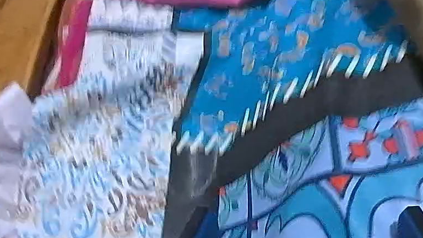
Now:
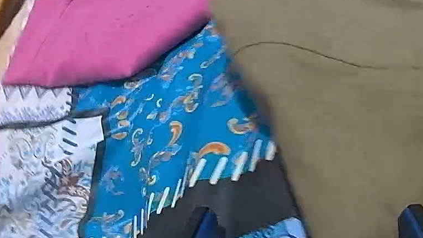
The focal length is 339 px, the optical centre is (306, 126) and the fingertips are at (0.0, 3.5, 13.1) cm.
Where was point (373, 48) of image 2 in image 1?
out of view
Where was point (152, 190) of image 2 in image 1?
[278, 81]
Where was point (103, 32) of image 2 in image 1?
out of view
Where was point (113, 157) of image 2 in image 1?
[217, 68]
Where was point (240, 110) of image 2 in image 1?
[367, 26]
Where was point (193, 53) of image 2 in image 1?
out of view
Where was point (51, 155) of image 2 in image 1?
[147, 60]
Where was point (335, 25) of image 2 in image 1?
out of view
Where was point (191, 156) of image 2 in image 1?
[328, 51]
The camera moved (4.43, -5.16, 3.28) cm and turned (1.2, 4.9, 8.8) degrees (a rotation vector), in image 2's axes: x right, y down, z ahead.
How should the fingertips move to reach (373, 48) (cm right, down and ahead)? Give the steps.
Same point in image 1: out of view, so can't triangulate
Depth: about 13.6 cm
Right of the camera = (x - centre x) * depth / focal length = (373 - 306) * 13.6 / 339 = 2.7 cm
Down from the camera = (y - centre y) * depth / focal length = (48 - 126) * 13.6 / 339 = -3.1 cm
Offset = (right, down, depth) - fingertips = (2.7, -3.1, 13.6) - (0.0, 3.5, 13.1) = (2.7, -6.6, 0.5) cm
Between the fingers? no
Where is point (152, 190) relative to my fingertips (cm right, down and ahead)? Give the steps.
Same point in image 1: (278, 81)
Lens distortion: noticeable, but triangulation still works here
Without the rotation = (278, 81) rotated by (-1.2, -4.9, -8.8) degrees = (243, 95)
Disparity in y = 95 - 190 = -95 px
Pixels from centre = 95 - 126 = -31 px
Depth = (focal length * move down - pixels from centre * move ahead) / disparity = (339 * (-5.16) - (-31) * 3.28) / (-95) = (-1749.24 - (-101.68)) / (-95) = -1647.56 / (-95) = 17.3 cm
Right of the camera: about -8.7 cm
Down from the camera: about 3.6 cm
Offset = (right, down, depth) - fingertips = (-8.7, 3.6, 17.3) - (0.0, 3.5, 13.1) = (-8.7, 0.1, 4.2) cm
Between the fingers? no
